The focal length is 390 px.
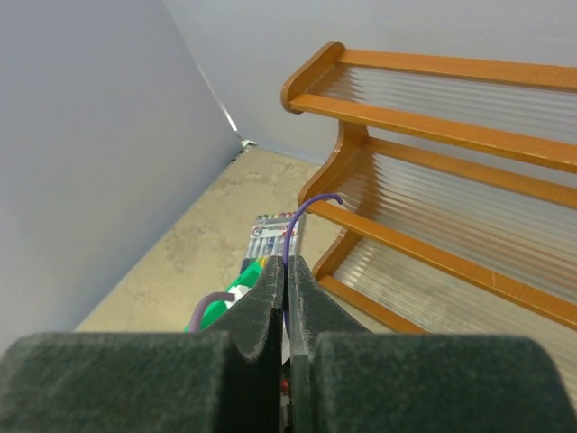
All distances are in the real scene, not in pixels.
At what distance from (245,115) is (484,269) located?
2.061 ft

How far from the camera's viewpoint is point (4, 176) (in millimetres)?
642

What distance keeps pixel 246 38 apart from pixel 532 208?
0.505 meters

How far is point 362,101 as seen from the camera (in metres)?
0.417

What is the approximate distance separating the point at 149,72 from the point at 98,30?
0.113 m

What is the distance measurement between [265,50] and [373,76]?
0.278 meters

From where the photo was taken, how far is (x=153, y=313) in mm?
710

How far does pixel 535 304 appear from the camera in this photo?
0.341 metres

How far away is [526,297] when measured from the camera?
348 millimetres

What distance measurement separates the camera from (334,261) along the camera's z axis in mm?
618

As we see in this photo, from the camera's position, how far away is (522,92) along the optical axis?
0.338m

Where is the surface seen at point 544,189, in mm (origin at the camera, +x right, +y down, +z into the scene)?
(268, -28, 407)

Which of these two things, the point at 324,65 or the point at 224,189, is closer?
the point at 324,65

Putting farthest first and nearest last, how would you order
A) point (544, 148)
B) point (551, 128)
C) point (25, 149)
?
point (25, 149) > point (551, 128) > point (544, 148)

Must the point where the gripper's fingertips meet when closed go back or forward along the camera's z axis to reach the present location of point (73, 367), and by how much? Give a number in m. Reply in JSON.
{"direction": "back", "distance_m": 0.117}

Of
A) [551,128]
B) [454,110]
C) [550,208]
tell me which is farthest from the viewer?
[550,208]

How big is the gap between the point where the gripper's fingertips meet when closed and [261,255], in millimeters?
544

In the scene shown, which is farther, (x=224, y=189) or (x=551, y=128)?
(x=224, y=189)

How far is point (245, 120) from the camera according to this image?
0.886 m

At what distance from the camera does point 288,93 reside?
1.403 ft

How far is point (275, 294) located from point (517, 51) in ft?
1.382

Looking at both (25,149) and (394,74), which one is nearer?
(394,74)

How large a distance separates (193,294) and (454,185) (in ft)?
1.546

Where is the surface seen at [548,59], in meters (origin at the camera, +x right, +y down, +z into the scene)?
(0.256, -0.154, 0.383)

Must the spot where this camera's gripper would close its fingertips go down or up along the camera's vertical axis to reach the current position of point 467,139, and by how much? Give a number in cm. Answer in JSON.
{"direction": "up", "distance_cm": 7.8}

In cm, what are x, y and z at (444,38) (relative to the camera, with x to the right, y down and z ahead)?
(17.4, -19.9, 43.6)

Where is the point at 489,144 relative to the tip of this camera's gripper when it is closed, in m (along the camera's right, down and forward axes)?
(0.155, -0.072, 0.148)
